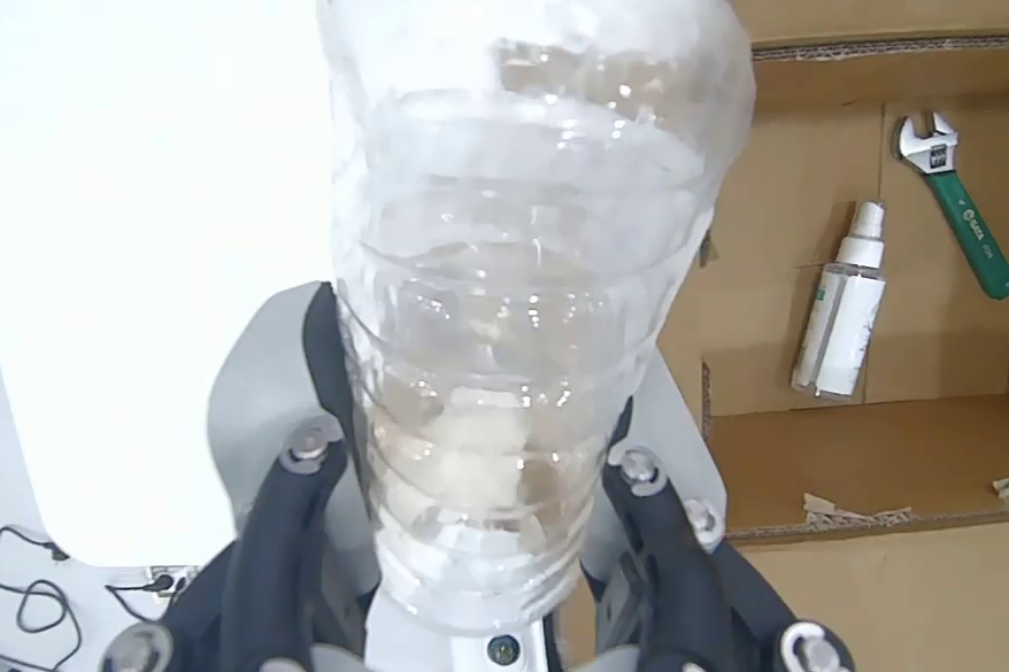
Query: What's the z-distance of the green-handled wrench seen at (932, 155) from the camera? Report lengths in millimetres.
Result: 346 mm
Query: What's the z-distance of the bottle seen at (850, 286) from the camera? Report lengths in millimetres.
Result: 344 mm
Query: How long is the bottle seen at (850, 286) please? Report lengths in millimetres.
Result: 131 mm
